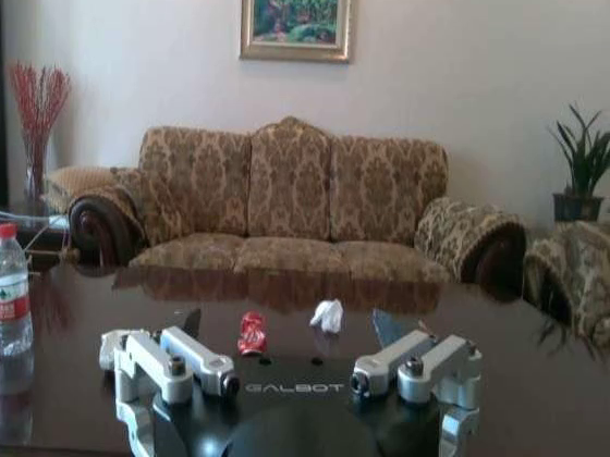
- How far is the white wad away from the bottle?
- 72.3 cm
- What distance separates the white wad from the camera?
- 92.0 cm
- Determine the physical width of the white wad.
- 7.0 cm
